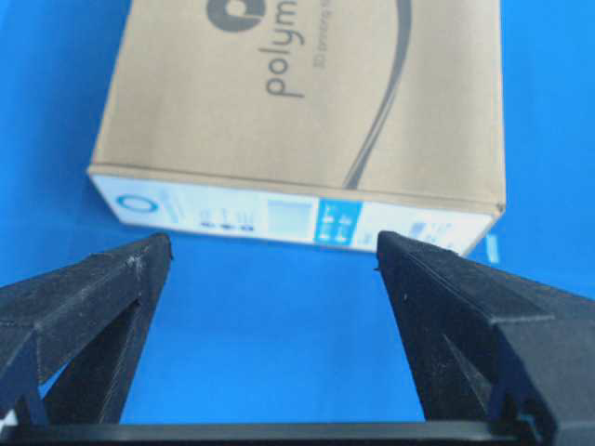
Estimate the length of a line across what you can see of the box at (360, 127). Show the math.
Real size ≈ 19.9 cm
Edge pixels: (100, 127), (503, 127)
Size in the image = 503 − 100 = 403 px
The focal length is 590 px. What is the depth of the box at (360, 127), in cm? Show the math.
Depth = focal length × real size ÷ size in the image = 590 × 19.9 ÷ 403 = 29.1 cm
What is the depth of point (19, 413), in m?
0.098
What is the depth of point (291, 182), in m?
0.283
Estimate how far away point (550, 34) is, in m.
0.408
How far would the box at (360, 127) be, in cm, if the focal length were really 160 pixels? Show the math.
Depth = focal length × real size ÷ size in the image = 160 × 19.9 ÷ 403 = 7.9 cm
